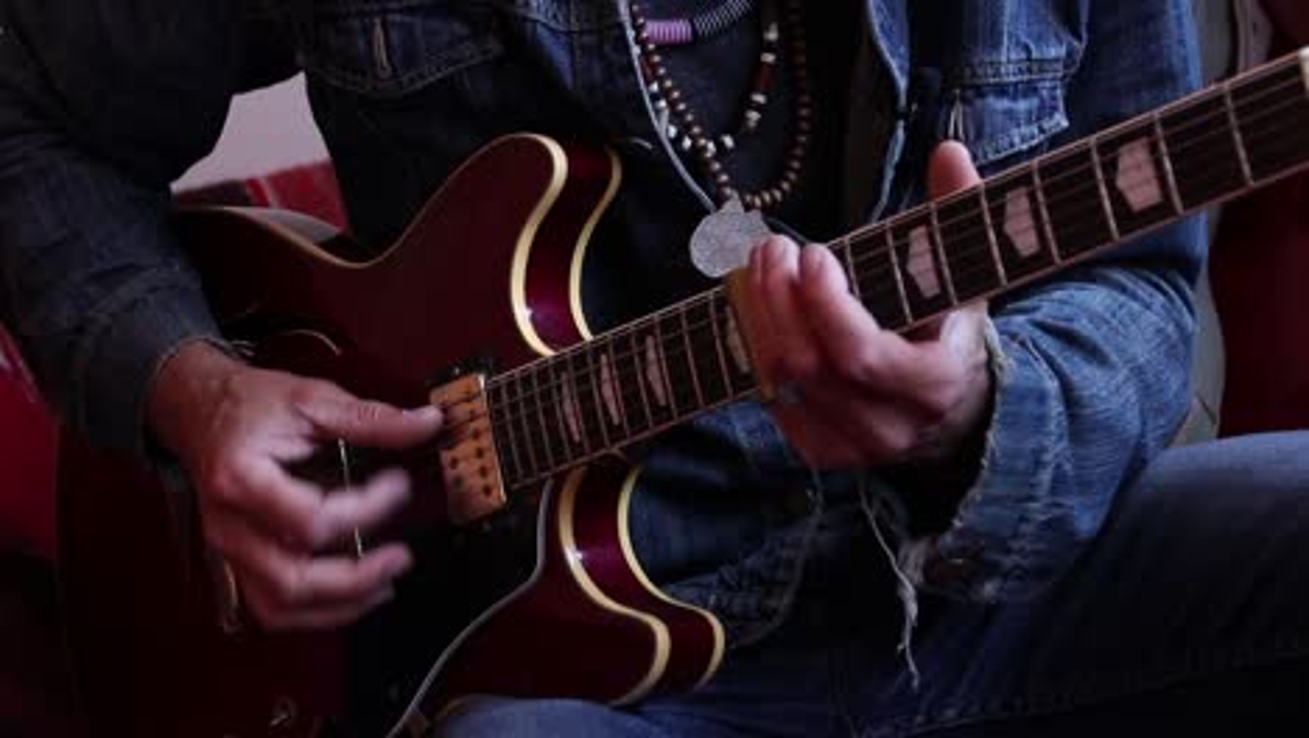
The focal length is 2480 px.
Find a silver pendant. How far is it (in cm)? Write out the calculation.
Position in the image: (725, 239)
Endpoints: (697, 266), (756, 211)
Span in the image = √((756 − 697)² + (266 − 211)²) = 81 px
Actual span ≈ 3.6 cm
Depth = focal length × actual span ÷ span in the image = 2480 × 3.6 ÷ 81 = 110.2 cm
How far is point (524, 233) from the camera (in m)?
1.095
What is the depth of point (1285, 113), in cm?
86.3
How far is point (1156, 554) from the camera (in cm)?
106.1
